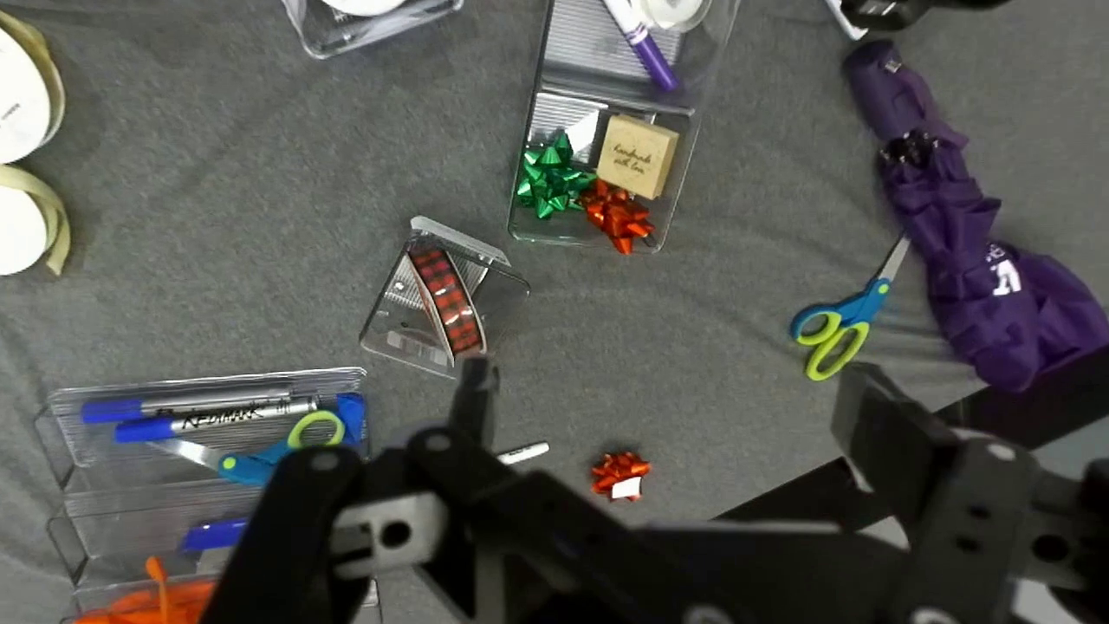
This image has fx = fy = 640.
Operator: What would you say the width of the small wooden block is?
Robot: 58 millimeters.
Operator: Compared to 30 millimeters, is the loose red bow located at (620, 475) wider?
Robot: Yes.
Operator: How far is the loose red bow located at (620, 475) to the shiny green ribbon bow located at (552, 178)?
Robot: 324 millimeters.
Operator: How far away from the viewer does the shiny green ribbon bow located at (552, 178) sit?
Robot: 508 millimeters.
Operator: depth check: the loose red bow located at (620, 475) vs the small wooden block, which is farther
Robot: The loose red bow.
